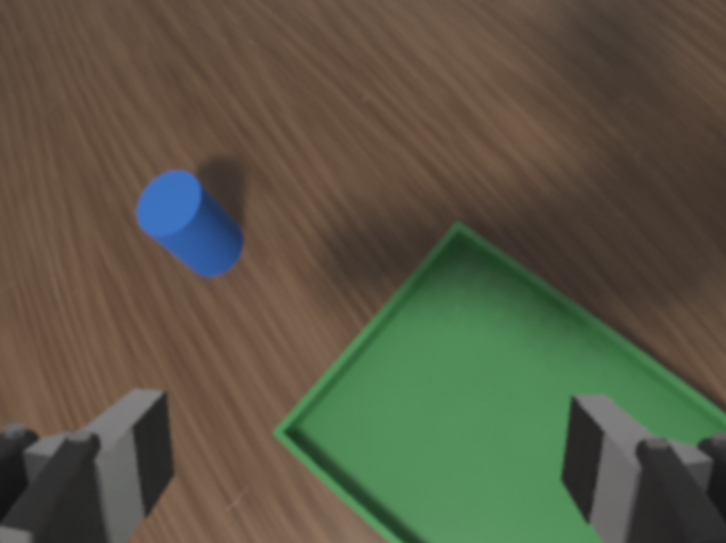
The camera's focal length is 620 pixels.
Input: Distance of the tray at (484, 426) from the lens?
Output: about 28.2 cm
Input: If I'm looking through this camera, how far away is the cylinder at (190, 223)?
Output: about 29.7 cm
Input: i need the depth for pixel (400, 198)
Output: about 34.0 cm
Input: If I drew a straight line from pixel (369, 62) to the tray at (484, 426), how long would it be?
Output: about 23.6 cm
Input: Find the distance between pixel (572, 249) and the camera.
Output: about 30.7 cm
